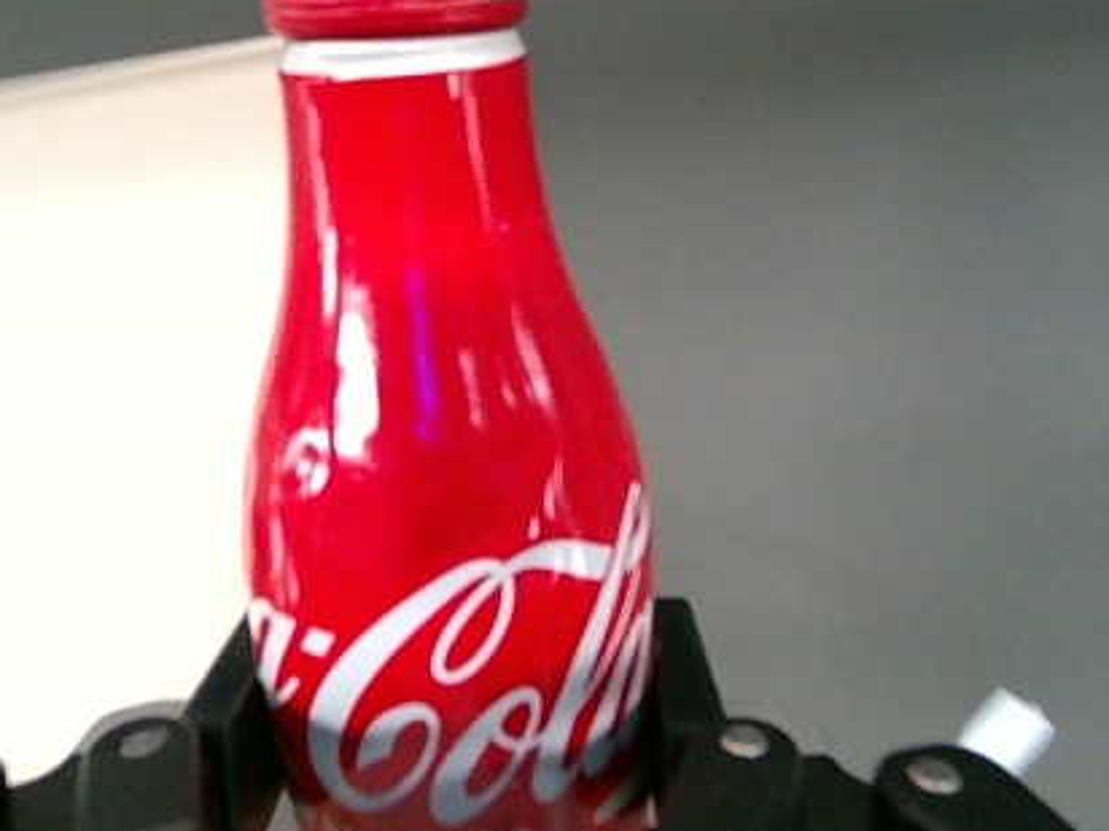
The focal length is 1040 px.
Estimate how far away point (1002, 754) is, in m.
0.352
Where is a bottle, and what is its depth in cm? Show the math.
Location: (448, 506)
Opposite edges: (265, 387), (615, 387)
Size in the image = 615 - 265 = 350 px
True size ≈ 3.9 cm
Distance from the camera = focal length · true size / size in the image = 1040 · 3.9 / 350 = 11.6 cm
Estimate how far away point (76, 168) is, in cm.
39.2
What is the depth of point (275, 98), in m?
0.373
